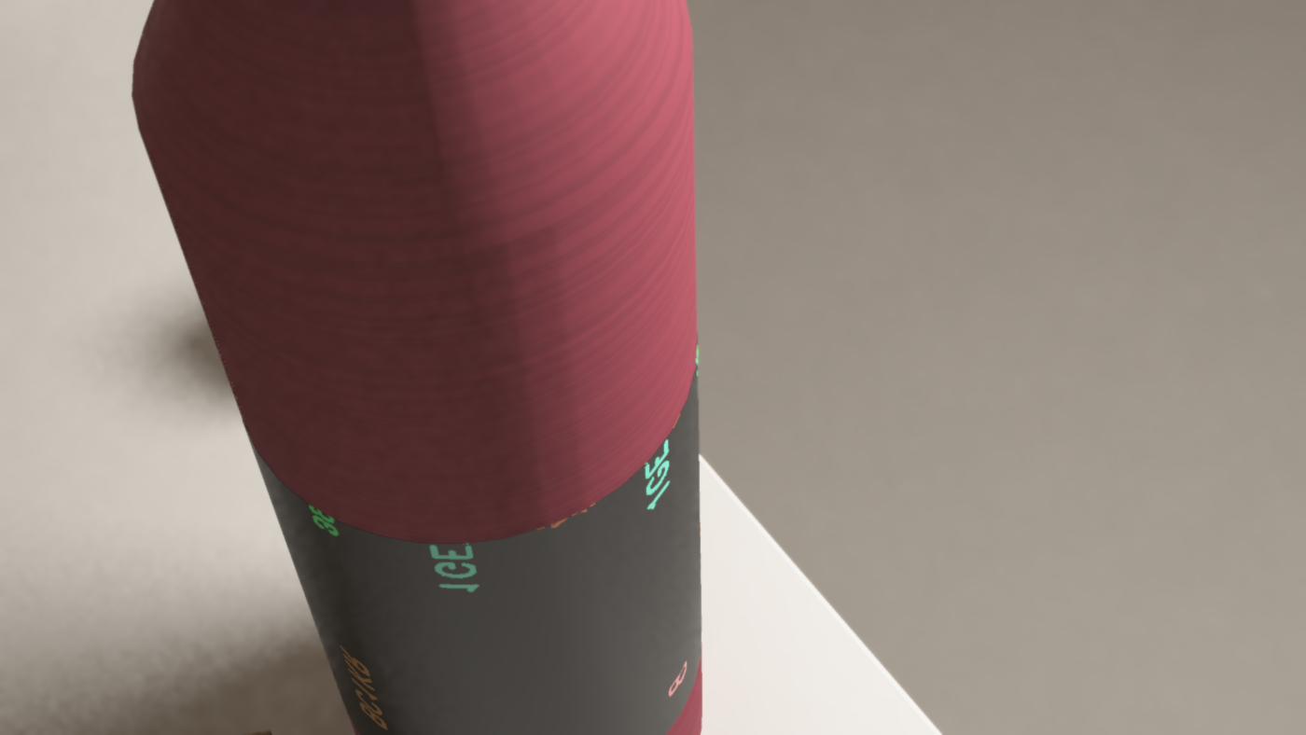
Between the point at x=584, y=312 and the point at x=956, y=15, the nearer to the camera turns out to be the point at x=584, y=312.
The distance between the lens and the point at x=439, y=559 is 332 millimeters.
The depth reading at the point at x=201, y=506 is 518 millimeters.
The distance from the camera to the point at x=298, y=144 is 260 millimeters.
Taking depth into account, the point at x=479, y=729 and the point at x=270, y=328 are 131 millimeters apart.
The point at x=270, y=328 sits 288 millimeters from the camera.
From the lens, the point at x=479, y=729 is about 388 millimeters away.
